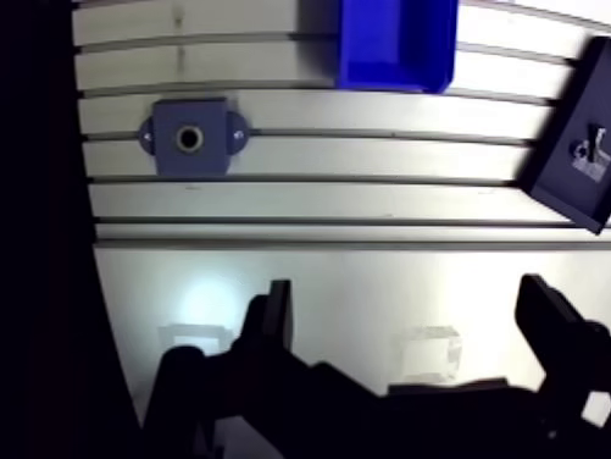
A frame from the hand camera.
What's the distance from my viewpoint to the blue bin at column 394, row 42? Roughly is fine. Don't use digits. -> Forty-four centimetres.
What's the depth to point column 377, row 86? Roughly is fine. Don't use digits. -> Forty-two centimetres.
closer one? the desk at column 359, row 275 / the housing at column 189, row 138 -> The housing.
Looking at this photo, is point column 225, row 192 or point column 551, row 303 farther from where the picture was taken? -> Point column 225, row 192.
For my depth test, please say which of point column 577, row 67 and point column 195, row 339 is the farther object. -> Point column 195, row 339.
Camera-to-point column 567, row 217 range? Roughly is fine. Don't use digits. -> Forty-nine centimetres.
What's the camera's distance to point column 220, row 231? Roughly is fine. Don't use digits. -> Fifty-three centimetres.
